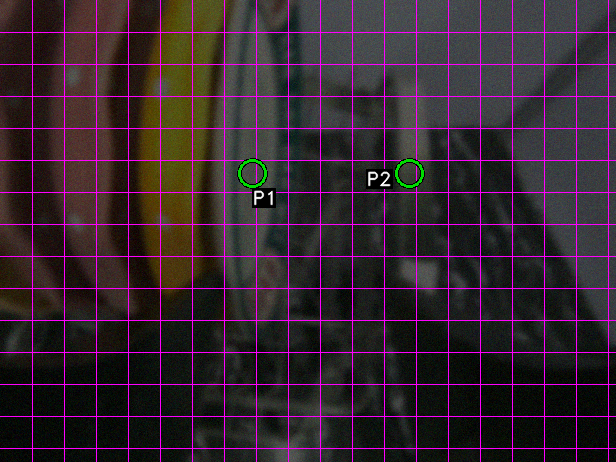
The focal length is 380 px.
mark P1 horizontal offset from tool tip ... left: 33 mm
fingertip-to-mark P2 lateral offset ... right: 59 mm
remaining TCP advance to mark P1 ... 95 mm
